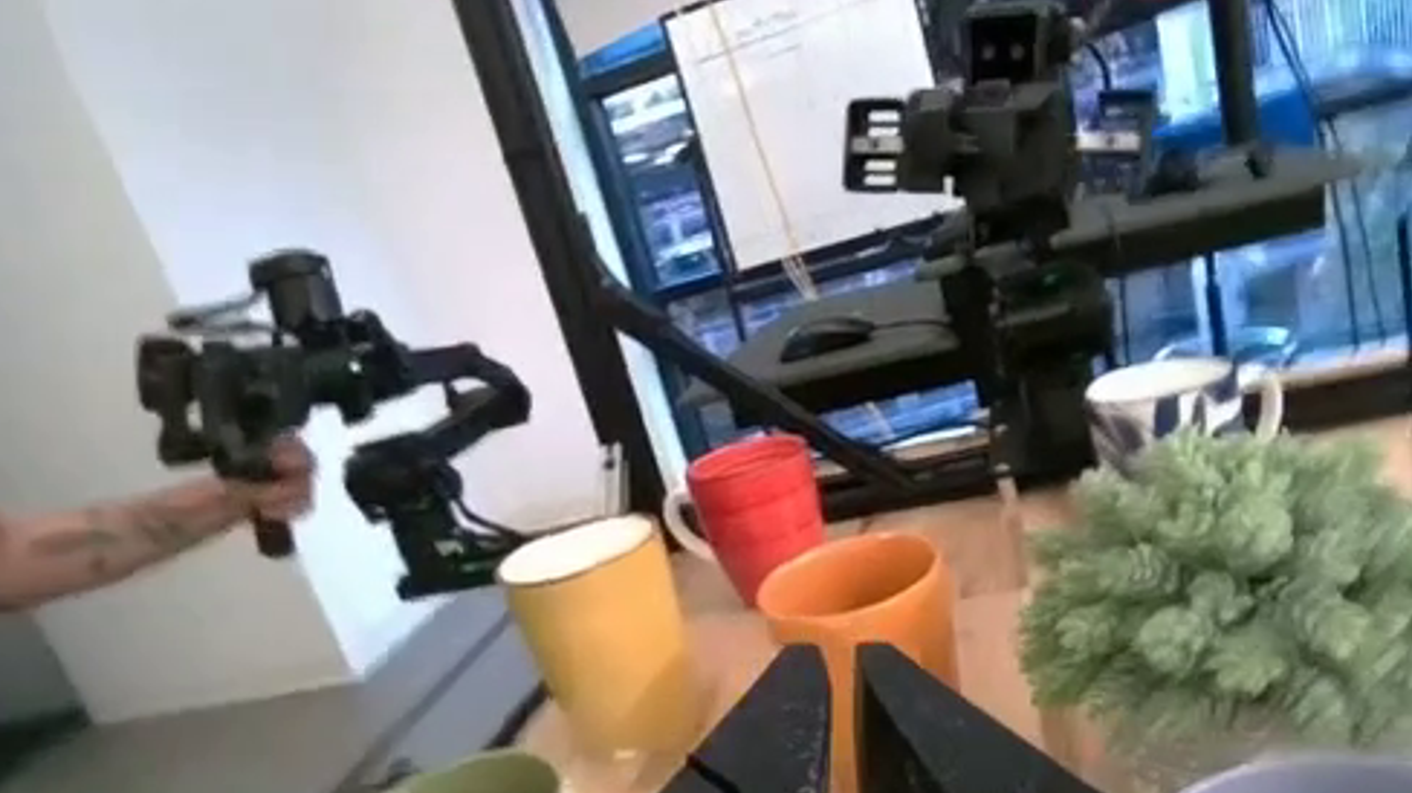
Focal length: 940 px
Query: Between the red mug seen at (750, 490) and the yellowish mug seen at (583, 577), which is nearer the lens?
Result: The yellowish mug
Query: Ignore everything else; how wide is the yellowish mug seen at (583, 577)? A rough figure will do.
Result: 8 cm
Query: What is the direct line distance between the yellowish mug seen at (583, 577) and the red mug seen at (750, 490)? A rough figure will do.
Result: 17 cm
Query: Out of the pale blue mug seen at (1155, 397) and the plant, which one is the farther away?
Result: The pale blue mug
